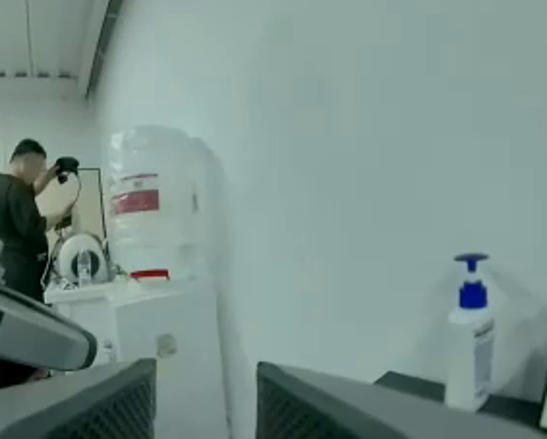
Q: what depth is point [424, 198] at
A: roughly 38.4 centimeters
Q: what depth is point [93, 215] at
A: roughly 239.7 centimeters
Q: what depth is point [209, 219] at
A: roughly 82.3 centimeters
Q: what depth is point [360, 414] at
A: roughly 7.2 centimeters
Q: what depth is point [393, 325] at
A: roughly 42.1 centimeters
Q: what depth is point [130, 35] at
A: roughly 144.8 centimeters
